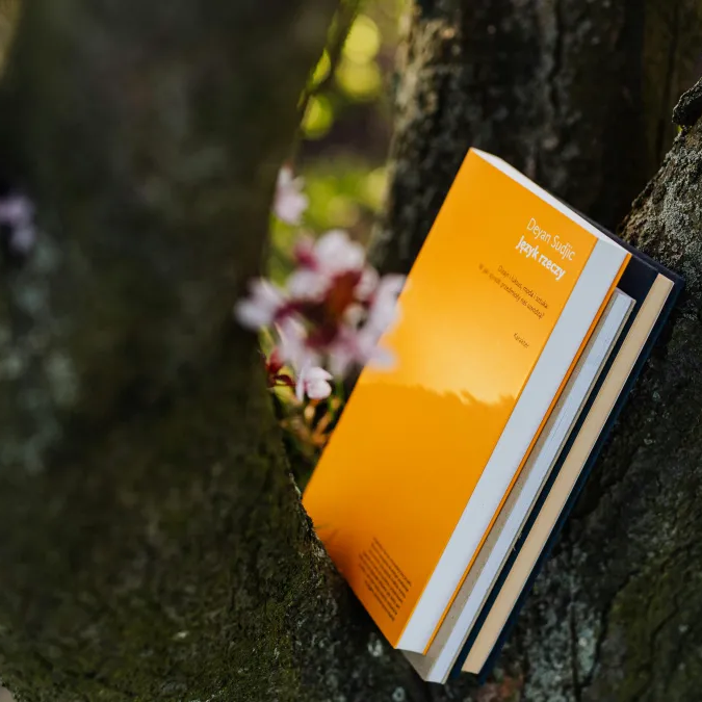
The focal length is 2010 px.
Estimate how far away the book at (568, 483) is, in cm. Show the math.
Edge pixels: (650, 259), (484, 674)
Real span ≈ 19.4 cm
Span in pixels = √((650 − 484)² + (674 − 259)²) = 447 px
Distance from the camera = focal length × real span ÷ span in pixels = 2010 × 19.4 ÷ 447 = 87.2 cm
